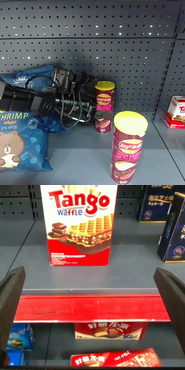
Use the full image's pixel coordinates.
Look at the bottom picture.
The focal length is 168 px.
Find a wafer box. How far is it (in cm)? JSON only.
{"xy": [80, 223], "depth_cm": 23.4}
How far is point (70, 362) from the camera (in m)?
0.542
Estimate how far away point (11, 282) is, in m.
0.103
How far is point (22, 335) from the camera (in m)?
0.527
